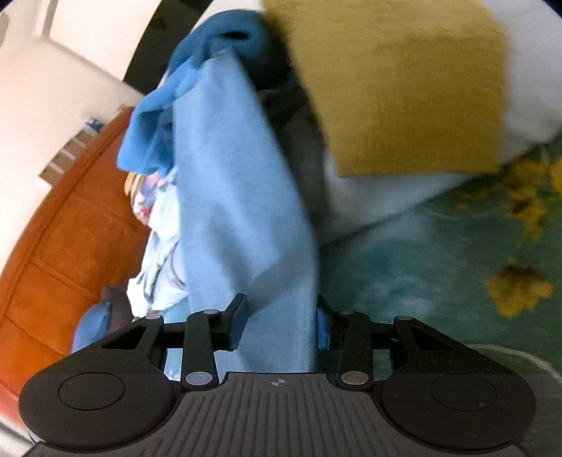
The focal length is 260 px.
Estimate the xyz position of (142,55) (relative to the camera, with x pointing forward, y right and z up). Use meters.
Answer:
(1.222, -0.881, 1.195)

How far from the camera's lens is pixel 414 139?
0.10 m

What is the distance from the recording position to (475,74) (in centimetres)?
7.4

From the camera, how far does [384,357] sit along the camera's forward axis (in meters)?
0.11

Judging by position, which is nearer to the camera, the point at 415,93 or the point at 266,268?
the point at 415,93

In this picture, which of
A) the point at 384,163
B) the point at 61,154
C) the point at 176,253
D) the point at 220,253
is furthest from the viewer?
the point at 61,154

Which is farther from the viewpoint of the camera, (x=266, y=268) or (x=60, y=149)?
(x=60, y=149)

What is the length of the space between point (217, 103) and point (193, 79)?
68 millimetres

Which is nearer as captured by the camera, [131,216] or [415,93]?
[415,93]

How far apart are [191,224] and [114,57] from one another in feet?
6.42

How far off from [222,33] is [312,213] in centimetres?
15.4

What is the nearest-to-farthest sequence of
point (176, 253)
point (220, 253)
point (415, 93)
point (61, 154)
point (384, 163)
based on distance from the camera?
1. point (415, 93)
2. point (384, 163)
3. point (220, 253)
4. point (176, 253)
5. point (61, 154)

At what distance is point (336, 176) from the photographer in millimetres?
149

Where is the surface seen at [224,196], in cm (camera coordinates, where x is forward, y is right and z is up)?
(15.2, -3.2, 2.6)

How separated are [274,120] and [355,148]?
8.8cm

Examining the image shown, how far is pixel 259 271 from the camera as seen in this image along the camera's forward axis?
0.480ft

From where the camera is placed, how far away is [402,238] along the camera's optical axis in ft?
0.47

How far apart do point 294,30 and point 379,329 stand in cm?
18.3

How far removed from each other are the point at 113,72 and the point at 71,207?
1172 mm

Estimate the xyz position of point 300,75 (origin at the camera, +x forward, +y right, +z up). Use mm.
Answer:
(145, 14, 105)

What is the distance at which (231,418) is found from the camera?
4.3cm

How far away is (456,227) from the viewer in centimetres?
11.4

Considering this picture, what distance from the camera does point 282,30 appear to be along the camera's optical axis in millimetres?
147
